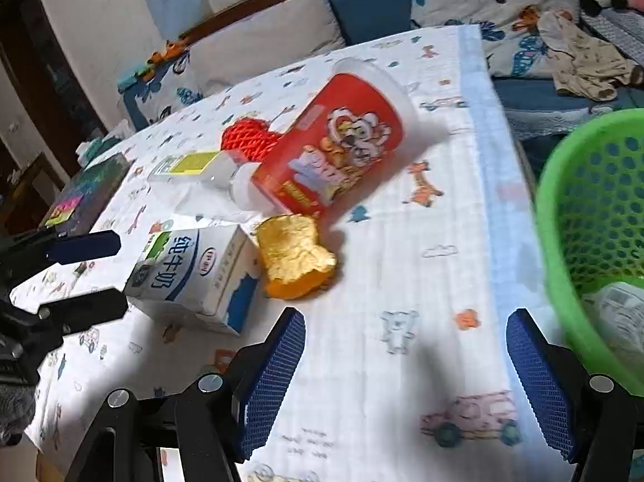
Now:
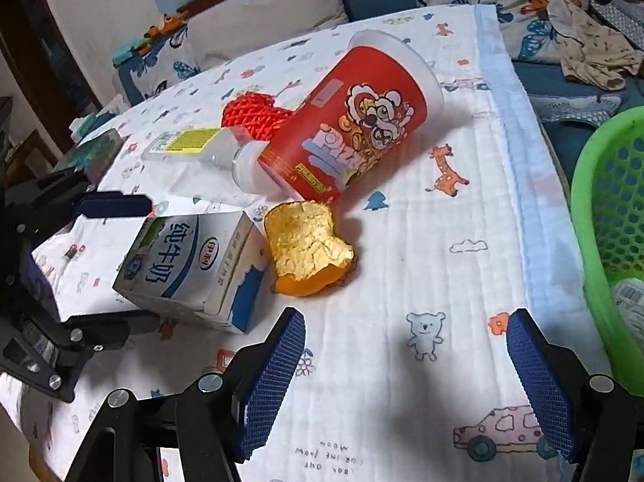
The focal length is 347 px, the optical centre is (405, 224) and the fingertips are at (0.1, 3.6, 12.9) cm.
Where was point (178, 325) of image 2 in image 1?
[181, 329]
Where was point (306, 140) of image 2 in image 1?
[292, 160]
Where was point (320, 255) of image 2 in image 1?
[307, 263]
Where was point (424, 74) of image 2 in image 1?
[398, 97]
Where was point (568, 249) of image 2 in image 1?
[531, 250]
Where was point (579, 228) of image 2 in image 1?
[543, 230]
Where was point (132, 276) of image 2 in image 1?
[139, 283]
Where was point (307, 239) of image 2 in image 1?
[296, 249]
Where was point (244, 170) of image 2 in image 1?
[240, 189]
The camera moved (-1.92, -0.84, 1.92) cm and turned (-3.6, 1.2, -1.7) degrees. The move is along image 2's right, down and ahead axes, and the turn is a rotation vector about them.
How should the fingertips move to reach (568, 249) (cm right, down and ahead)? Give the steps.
Same point in image 1: (531, 250)
Lens distortion: too large to triangulate
Depth by eye ≈ 17.0 cm
Right of the camera ≈ 8.7 cm
Down from the camera ≈ 1.4 cm
From the fingertips = (right, down, depth) − fingertips = (8.7, 1.4, 17.0) − (0.1, 3.6, 12.9) = (8.6, -2.2, 4.1) cm
Would the fingertips close on that exact spot? no
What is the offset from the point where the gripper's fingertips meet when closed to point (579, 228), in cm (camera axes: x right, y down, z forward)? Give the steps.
Same point in image 1: (543, 230)
Lens distortion: too large to triangulate
Depth by eye ≈ 17.1 cm
Right of the camera ≈ 9.4 cm
Down from the camera ≈ 0.2 cm
From the fingertips = (right, down, depth) − fingertips = (9.4, 0.2, 17.1) − (0.1, 3.6, 12.9) = (9.3, -3.4, 4.2) cm
Would the fingertips close on that exact spot? no
